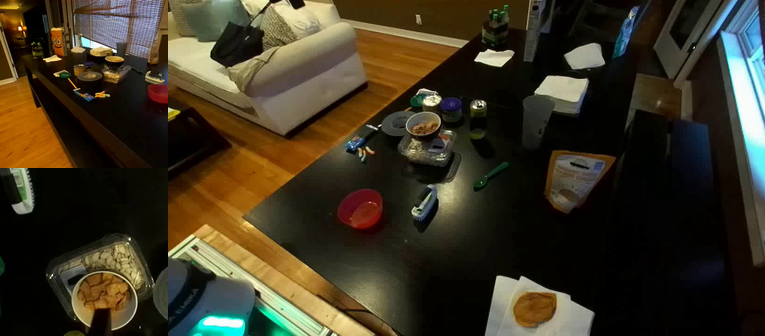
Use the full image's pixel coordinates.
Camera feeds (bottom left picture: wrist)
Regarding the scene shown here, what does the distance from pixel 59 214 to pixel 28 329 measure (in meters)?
0.283

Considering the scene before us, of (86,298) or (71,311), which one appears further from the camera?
(71,311)

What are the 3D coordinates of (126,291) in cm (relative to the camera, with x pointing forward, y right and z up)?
(58.2, 7.5, -7.0)

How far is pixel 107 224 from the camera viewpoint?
2.133 feet

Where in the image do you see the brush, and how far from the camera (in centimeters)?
[28, 200], 62.6 centimeters

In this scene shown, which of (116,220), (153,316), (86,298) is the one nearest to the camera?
(86,298)

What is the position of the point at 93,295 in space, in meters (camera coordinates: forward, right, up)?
(0.588, 0.018, -0.077)

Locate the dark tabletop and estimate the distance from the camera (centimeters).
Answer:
(128, 193), 62.3 centimeters

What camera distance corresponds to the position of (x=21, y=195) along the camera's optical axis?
1.983ft

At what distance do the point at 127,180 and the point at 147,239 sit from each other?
0.395 feet

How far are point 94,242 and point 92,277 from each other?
0.105 meters

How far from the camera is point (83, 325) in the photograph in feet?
2.438

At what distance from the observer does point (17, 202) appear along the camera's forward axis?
1.970 ft

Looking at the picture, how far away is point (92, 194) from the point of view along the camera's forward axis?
63.5 centimetres

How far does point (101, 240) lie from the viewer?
652 mm

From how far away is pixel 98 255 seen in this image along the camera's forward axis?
640mm

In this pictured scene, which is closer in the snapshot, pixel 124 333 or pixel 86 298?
pixel 86 298

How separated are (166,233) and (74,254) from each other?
18.4cm

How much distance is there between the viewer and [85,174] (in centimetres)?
62.5
